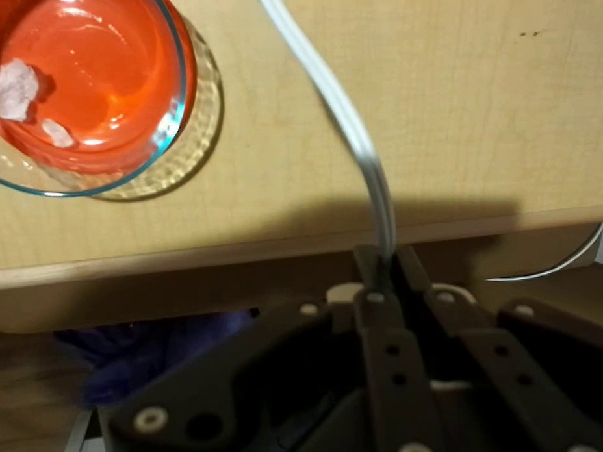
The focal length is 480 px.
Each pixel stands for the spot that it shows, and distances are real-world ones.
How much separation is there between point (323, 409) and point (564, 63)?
1.426ft

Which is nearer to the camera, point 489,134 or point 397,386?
point 397,386

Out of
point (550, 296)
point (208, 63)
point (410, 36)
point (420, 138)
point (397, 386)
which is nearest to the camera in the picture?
point (397, 386)

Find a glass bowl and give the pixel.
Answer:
(167, 130)

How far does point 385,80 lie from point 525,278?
1.110 feet

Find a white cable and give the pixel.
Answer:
(362, 141)

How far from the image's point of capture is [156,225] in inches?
15.37

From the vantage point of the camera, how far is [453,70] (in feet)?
1.358

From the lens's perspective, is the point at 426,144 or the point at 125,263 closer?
the point at 125,263

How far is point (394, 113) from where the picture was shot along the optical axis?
1.364 ft

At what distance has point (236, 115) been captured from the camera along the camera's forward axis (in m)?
0.380

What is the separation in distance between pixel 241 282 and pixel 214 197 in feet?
0.439

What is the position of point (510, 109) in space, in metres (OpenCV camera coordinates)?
(0.191, -0.107, 0.439)

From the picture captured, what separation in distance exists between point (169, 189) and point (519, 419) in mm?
341

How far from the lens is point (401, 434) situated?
0.241 feet

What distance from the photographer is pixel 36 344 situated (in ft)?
4.242

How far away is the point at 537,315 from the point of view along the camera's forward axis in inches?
4.65

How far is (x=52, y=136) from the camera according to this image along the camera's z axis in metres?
0.339

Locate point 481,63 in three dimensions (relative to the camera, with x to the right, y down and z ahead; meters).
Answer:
(0.157, -0.141, 0.418)
